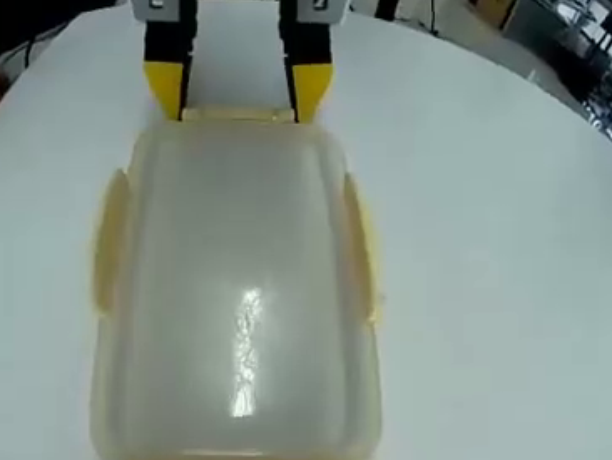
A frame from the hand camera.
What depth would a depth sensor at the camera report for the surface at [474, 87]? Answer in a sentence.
The surface at [474, 87] sits 0.316 metres from the camera.
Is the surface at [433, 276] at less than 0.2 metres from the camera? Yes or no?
Yes.
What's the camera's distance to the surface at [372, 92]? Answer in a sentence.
The range from the camera to the surface at [372, 92] is 0.254 metres.
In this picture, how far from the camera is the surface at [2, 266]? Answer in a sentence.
In this image, the depth of the surface at [2, 266] is roughly 0.128 metres.
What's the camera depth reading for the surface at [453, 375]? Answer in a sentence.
In this image, the depth of the surface at [453, 375] is roughly 0.145 metres.
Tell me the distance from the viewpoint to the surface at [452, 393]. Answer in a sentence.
Relative to the camera, the surface at [452, 393] sits at a depth of 0.140 metres.
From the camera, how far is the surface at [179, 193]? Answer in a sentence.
From where the picture was taken, the surface at [179, 193] is about 0.144 metres away.
